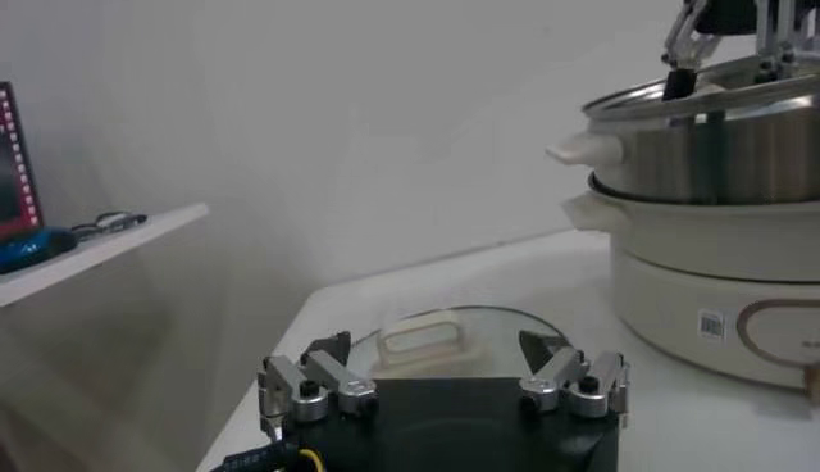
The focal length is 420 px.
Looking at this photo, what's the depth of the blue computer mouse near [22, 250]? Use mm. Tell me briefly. Maybe 411 mm.
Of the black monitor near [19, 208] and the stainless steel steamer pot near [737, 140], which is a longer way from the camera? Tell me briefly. The black monitor is more distant.
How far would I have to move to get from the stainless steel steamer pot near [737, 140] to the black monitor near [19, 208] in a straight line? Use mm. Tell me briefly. Just about 914 mm.
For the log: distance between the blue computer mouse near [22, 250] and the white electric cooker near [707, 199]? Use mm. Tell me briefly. It comes to 596 mm.
